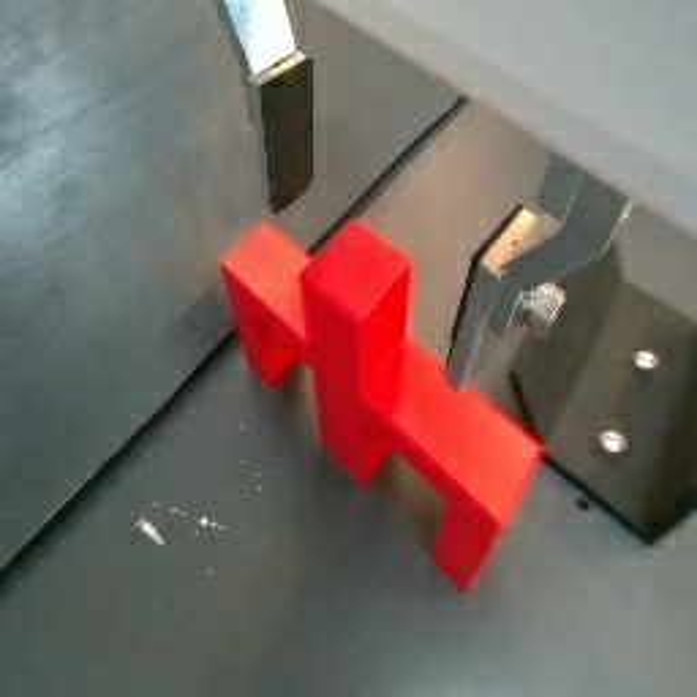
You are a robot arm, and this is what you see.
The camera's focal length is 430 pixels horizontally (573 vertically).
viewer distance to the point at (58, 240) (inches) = 8.7
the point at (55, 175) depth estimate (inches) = 8.8
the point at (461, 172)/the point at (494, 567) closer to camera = point at (494, 567)
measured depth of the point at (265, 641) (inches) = 7.6
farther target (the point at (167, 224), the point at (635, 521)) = point at (167, 224)
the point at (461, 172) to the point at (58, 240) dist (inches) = 11.1
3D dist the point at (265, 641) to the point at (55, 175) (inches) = 8.1
